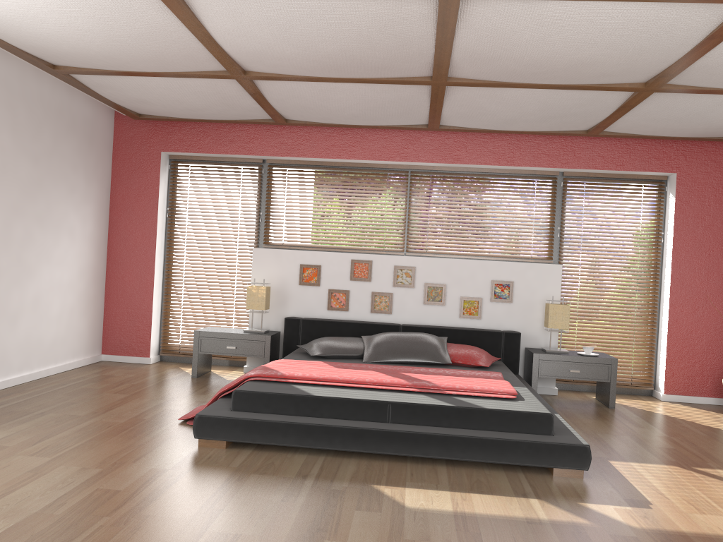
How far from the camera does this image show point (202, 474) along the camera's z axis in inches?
122

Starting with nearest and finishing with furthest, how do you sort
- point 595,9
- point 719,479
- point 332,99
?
point 595,9 → point 719,479 → point 332,99

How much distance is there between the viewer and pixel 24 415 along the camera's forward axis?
4011 mm

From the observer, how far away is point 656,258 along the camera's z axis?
5.98 meters

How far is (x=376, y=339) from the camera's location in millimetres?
5187

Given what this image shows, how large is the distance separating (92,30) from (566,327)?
4.24 meters

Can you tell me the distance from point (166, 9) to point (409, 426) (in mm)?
2624

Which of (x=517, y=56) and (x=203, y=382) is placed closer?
(x=517, y=56)

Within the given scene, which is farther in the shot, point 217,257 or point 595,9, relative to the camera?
point 217,257

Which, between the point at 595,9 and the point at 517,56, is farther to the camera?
the point at 517,56

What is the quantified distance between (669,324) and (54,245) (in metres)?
5.51

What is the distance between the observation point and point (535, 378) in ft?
17.5

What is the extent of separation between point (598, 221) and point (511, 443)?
3.29 metres

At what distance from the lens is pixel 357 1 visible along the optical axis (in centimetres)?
306

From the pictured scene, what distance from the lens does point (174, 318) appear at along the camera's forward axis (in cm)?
634

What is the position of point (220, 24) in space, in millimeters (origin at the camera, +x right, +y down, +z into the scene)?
(-775, -1358, 3445)

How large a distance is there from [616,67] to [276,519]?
3117 millimetres

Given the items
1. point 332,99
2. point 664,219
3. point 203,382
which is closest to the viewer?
point 332,99

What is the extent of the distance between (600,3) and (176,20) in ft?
7.24

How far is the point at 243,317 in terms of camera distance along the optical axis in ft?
20.7

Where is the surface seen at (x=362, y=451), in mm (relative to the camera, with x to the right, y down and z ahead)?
(6, 994, 3452)

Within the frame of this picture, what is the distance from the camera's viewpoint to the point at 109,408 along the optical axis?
4300 mm

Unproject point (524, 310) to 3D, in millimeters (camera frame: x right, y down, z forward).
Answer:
(1502, 362, 5777)
